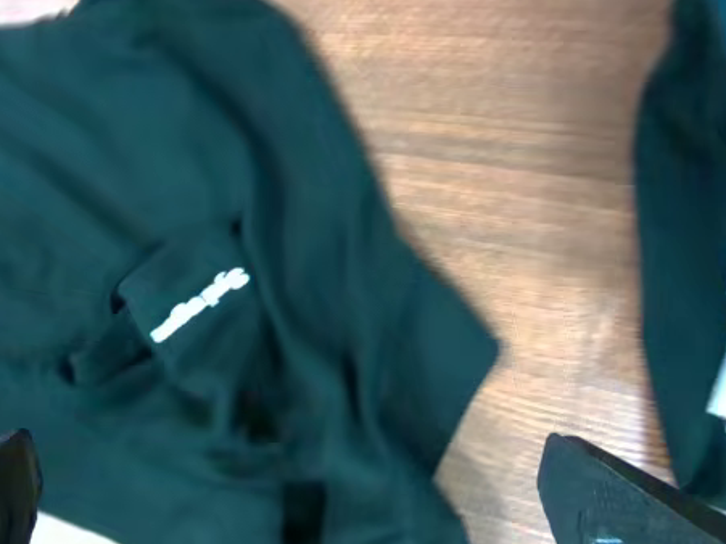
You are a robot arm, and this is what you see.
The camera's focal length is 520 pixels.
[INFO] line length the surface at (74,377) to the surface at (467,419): 22.5 centimeters
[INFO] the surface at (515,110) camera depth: 28.0 centimeters
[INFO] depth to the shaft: no shaft in this image
